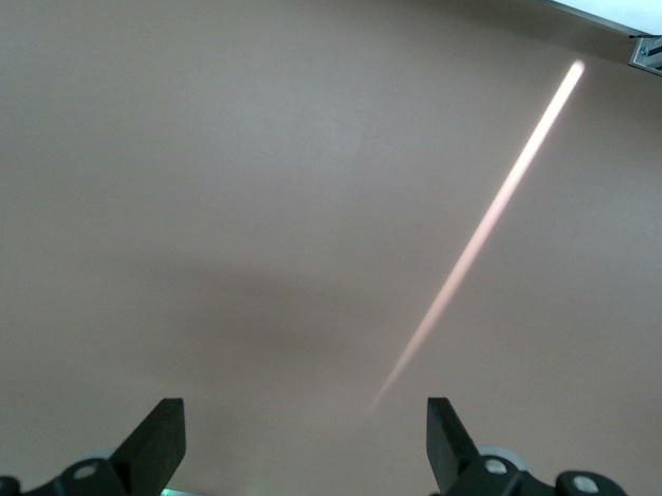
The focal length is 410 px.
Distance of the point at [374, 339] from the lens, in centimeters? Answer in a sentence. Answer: In this image, the depth of the point at [374, 339] is roughly 68.5 cm.
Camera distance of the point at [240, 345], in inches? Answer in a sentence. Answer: The point at [240, 345] is at a depth of 26.3 in.
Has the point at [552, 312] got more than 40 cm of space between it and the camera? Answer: Yes.
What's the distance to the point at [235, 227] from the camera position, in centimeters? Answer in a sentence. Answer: Along the camera's viewing axis, the point at [235, 227] is 63.9 cm out.
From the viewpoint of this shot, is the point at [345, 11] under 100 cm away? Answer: Yes.
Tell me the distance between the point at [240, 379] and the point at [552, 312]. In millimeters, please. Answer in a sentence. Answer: The 3D distance between the point at [240, 379] and the point at [552, 312] comes to 541 mm.
